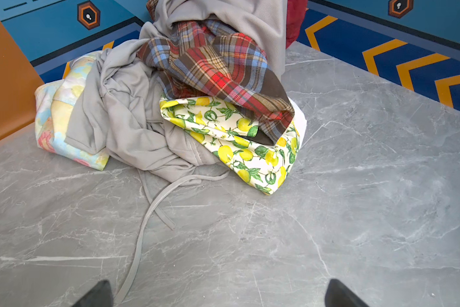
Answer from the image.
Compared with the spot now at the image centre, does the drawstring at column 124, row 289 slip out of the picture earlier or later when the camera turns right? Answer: earlier
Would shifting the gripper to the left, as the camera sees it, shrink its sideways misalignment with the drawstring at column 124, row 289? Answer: yes
